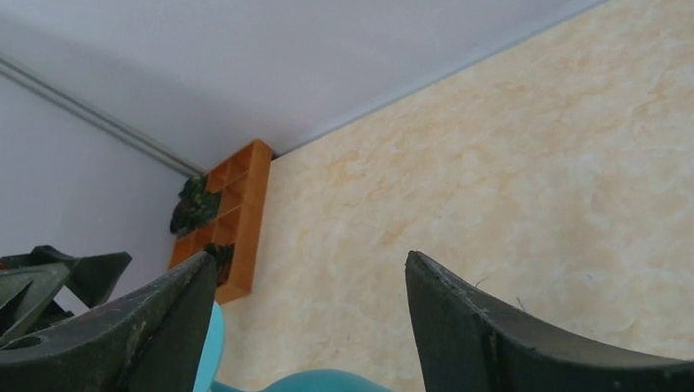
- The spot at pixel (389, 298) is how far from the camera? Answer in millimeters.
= 546
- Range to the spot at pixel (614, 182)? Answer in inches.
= 17.0
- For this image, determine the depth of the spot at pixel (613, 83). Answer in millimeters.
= 483
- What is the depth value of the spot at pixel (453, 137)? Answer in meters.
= 0.604
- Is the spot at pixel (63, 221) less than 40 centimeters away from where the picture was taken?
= No.
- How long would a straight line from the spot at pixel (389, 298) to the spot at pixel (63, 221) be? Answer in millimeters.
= 677
